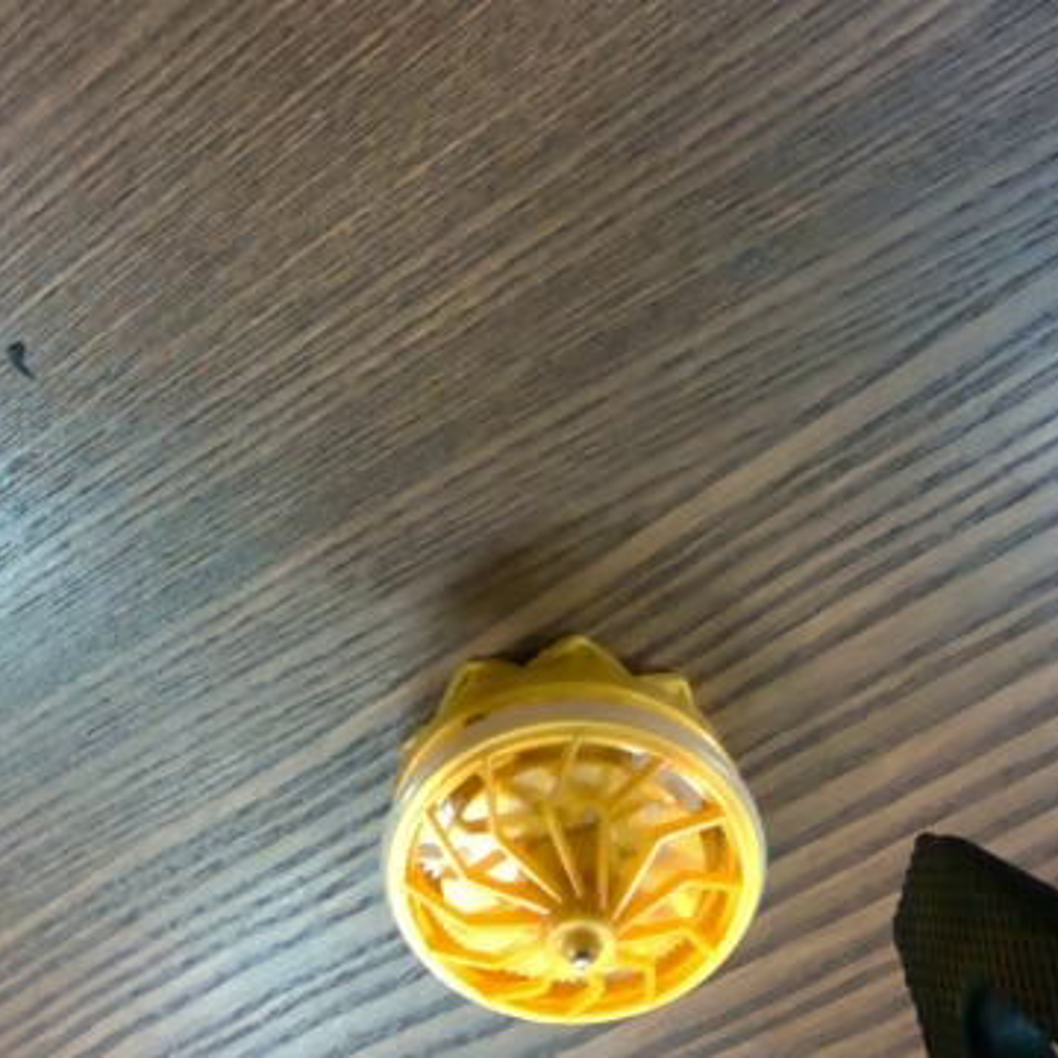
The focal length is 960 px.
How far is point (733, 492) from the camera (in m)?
0.133
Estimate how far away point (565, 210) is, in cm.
12.3
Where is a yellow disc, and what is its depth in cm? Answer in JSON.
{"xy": [571, 833], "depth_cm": 12.2}
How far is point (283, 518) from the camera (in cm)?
13.9
